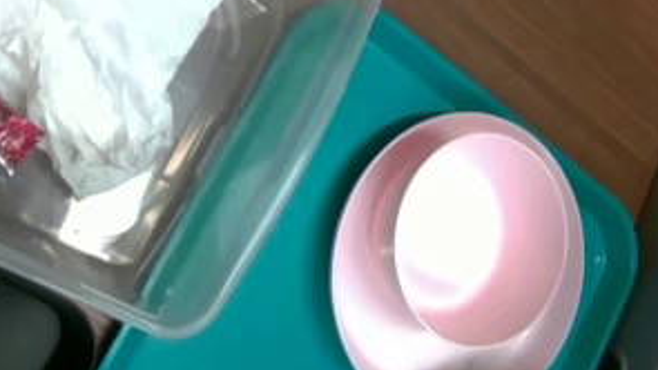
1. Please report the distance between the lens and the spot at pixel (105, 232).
14.0 in
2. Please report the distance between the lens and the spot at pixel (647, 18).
20.8 in
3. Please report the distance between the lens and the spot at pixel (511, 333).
17.7 in
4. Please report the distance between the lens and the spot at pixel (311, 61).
12.7 in
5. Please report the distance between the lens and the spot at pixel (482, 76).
18.3 in
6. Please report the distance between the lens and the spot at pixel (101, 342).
14.1 in
